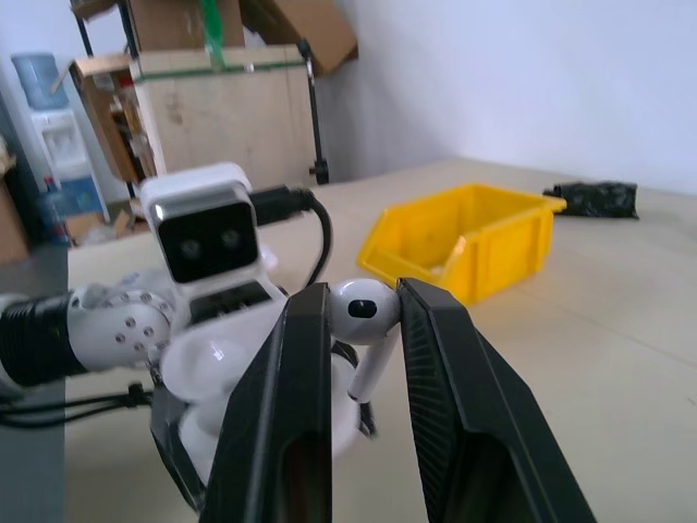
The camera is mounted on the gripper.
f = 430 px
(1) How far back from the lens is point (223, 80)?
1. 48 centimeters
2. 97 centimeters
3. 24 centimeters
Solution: 2
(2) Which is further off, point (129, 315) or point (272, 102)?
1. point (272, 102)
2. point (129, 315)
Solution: 1
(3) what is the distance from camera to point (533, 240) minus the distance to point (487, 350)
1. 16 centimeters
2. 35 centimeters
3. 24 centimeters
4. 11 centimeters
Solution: 2
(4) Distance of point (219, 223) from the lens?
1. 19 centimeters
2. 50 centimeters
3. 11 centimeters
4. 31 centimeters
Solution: 1
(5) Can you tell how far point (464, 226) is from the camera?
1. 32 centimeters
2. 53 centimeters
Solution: 2
